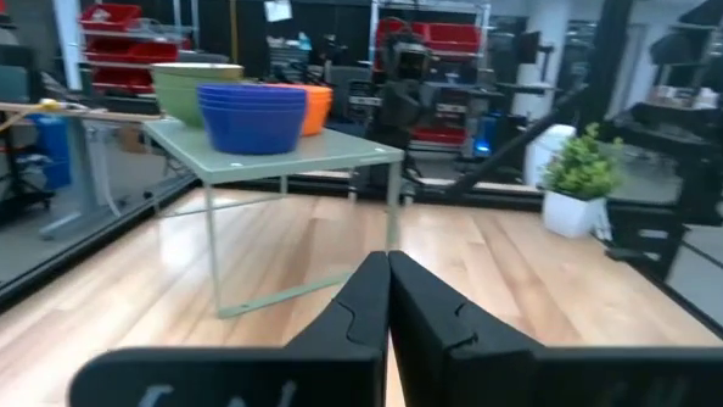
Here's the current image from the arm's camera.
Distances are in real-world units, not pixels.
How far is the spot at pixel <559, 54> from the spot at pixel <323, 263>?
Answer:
Just about 3.90 m.
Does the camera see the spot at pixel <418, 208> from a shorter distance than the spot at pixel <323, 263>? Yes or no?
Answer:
no
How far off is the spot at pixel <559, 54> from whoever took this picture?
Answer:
Around 3.62 m.
